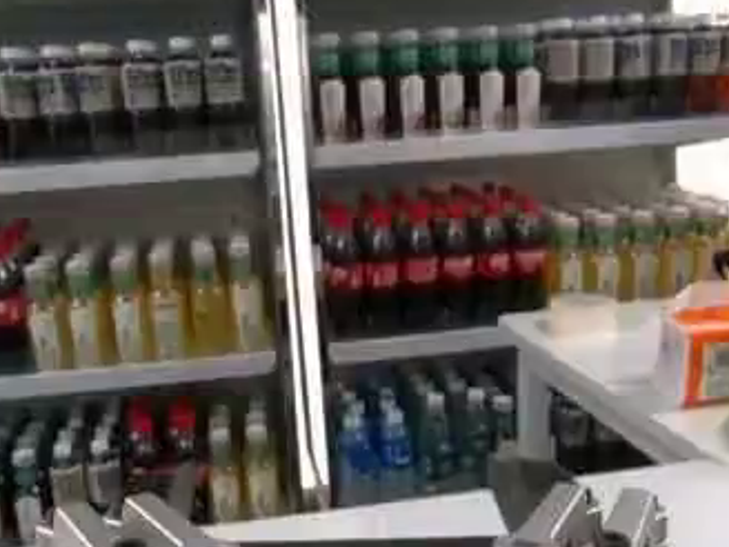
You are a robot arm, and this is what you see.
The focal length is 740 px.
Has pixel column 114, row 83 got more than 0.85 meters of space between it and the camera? Yes
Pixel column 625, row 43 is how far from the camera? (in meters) 1.43 meters
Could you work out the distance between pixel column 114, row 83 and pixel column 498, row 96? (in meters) 0.69 meters
